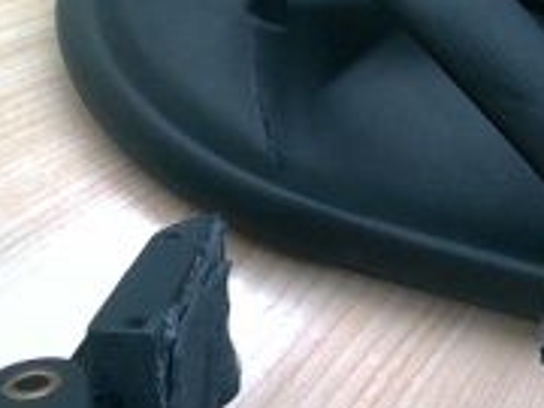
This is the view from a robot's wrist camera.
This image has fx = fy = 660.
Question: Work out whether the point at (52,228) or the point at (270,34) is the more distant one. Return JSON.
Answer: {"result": "point at (270,34)"}

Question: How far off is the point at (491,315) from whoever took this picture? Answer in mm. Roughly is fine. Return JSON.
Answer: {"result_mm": 186}

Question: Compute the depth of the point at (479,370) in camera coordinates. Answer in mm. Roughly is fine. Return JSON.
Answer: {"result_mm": 176}

